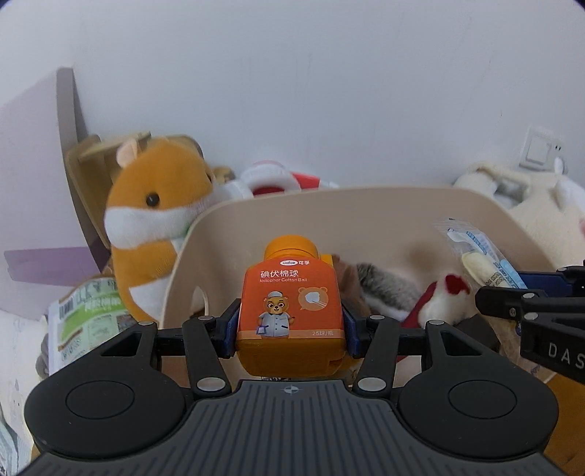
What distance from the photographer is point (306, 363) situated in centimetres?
11.1

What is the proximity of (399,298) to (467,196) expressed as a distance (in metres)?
0.13

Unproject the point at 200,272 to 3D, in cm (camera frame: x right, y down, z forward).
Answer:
(-7.2, 2.5, 20.6)

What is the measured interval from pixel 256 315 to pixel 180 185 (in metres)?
0.13

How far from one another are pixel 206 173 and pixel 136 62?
0.24 meters

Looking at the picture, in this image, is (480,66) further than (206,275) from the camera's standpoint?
Yes

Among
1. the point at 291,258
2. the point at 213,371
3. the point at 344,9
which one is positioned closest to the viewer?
the point at 213,371

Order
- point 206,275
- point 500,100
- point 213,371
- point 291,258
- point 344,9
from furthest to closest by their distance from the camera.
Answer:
point 500,100, point 344,9, point 206,275, point 291,258, point 213,371

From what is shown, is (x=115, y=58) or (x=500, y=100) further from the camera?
(x=500, y=100)

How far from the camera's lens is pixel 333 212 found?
24.4 centimetres

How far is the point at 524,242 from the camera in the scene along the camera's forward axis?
184 mm

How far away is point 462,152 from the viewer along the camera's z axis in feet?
1.23

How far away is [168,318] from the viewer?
0.14 meters

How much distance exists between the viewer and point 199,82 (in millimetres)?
308

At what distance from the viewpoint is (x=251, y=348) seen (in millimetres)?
104

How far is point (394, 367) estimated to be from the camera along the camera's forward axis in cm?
6.7

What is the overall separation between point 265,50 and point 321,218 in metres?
0.23

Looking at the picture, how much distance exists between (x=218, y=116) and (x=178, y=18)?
159mm

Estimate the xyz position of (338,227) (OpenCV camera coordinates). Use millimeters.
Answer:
(44, -12, 254)

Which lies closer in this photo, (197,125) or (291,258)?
(291,258)

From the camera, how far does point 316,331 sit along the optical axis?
10.6cm

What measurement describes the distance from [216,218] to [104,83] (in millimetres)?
311

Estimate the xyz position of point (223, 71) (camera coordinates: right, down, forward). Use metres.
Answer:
(-0.089, -0.220, 0.301)
